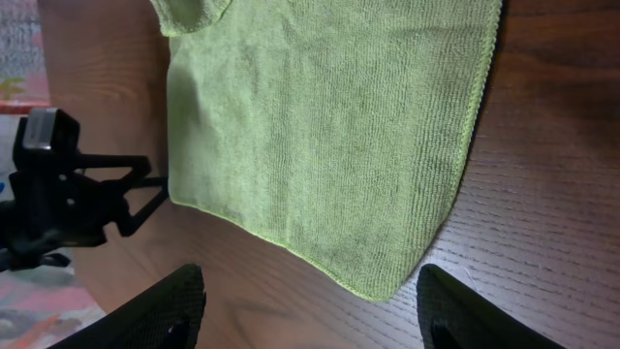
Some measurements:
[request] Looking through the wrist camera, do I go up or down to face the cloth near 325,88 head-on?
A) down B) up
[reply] B
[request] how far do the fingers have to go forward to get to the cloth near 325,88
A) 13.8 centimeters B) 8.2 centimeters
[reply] A
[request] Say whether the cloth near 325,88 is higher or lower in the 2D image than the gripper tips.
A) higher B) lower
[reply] A
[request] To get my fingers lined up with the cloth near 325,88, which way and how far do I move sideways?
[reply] right 1.1 centimeters
